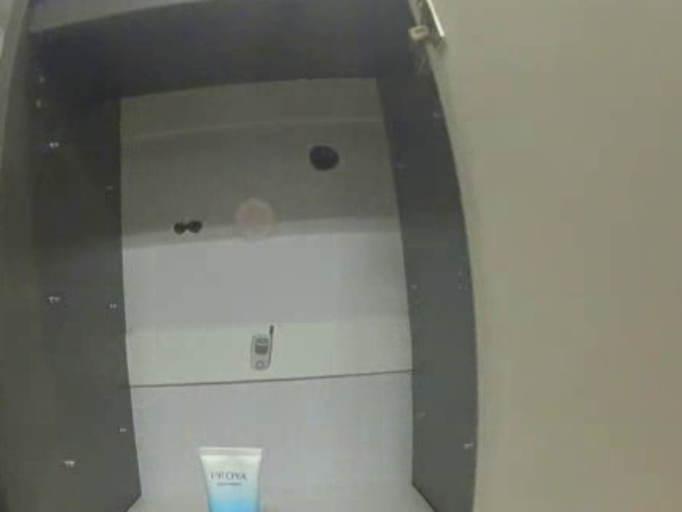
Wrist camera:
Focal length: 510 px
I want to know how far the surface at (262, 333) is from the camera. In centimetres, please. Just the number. 58.6
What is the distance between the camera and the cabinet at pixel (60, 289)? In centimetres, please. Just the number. 41.2
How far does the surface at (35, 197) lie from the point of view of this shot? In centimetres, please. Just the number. 38.3
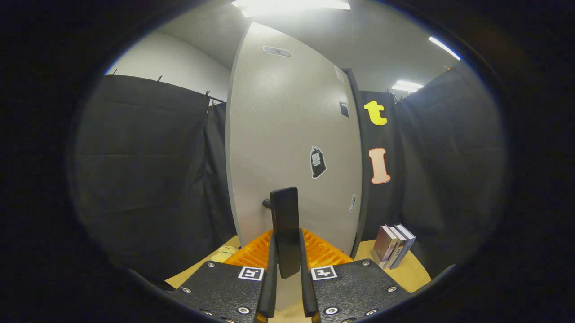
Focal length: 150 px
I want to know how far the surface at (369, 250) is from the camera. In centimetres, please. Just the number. 46.5
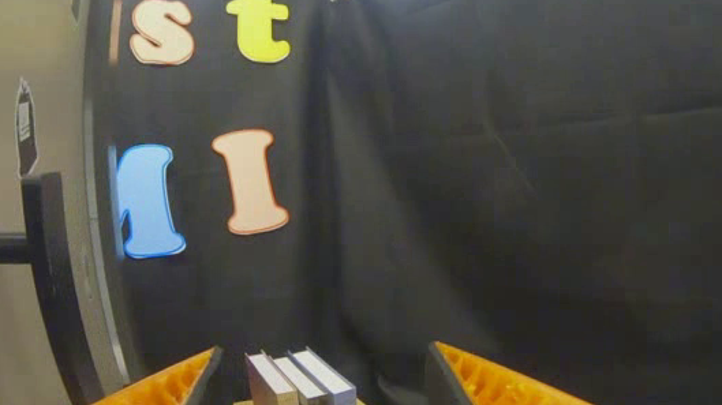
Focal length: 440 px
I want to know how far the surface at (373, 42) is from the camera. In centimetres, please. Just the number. 106.7
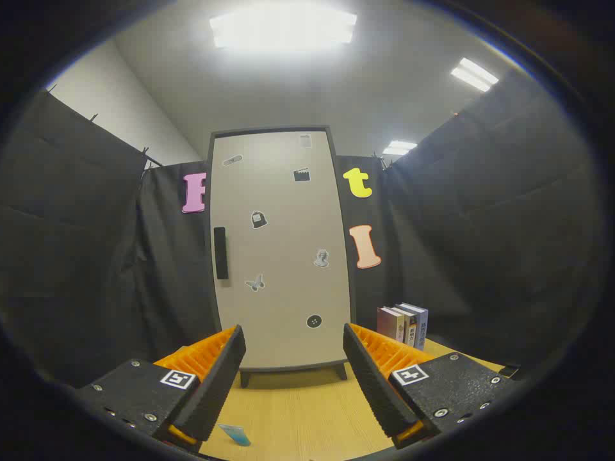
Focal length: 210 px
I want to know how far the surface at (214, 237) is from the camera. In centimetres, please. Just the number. 44.5
